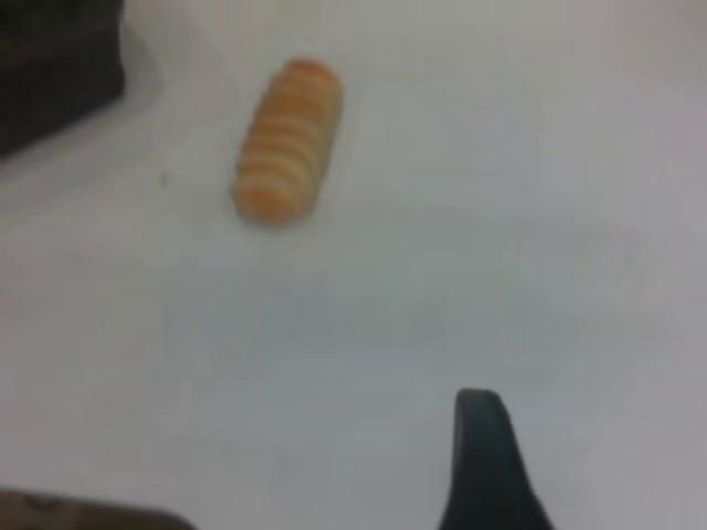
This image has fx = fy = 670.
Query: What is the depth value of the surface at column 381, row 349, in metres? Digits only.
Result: 0.465
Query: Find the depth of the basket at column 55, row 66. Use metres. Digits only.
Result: 0.503
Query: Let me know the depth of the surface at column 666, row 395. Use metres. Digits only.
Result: 0.442
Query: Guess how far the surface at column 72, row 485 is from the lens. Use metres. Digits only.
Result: 0.430
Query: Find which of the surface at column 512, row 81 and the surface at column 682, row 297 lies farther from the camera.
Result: surface at column 512, row 81
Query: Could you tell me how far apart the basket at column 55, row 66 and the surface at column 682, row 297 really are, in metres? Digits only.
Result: 0.482
